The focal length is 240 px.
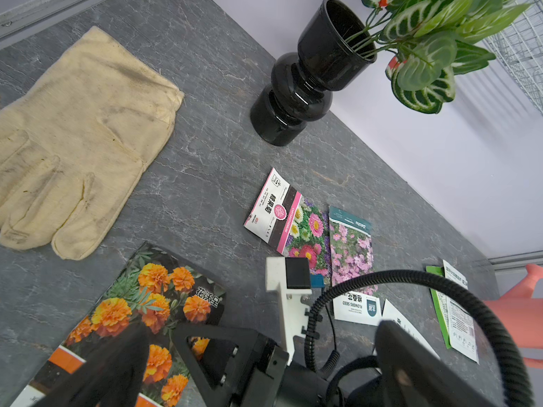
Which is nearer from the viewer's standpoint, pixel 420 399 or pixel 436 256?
pixel 420 399

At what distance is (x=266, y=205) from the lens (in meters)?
0.355

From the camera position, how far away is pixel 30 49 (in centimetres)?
24.7

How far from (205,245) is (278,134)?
209 millimetres

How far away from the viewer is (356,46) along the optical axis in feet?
0.965

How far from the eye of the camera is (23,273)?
0.618 ft

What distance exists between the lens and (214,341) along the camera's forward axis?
0.649ft

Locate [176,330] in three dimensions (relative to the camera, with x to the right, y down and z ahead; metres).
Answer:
(-0.086, 0.106, 0.207)

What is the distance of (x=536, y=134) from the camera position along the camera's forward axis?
51.9cm

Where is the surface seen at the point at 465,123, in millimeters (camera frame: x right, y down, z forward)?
(416, -161, 537)

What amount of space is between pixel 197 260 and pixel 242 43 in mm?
409

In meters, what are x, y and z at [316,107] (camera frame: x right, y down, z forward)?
(0.064, -0.131, 0.349)

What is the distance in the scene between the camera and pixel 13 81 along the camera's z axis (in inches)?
8.99

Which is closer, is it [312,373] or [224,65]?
[312,373]

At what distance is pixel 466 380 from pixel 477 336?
0.125 metres

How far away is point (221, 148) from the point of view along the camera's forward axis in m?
0.349

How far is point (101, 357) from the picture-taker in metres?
0.069

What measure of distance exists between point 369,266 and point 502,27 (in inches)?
13.05

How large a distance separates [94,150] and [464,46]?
1.224ft

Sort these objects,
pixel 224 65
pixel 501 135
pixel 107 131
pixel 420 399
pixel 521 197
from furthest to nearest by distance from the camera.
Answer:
pixel 521 197 → pixel 501 135 → pixel 224 65 → pixel 107 131 → pixel 420 399

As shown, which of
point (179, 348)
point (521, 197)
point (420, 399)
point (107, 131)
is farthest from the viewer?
point (521, 197)

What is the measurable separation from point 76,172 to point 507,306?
2.813 ft

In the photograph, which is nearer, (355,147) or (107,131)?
(107,131)
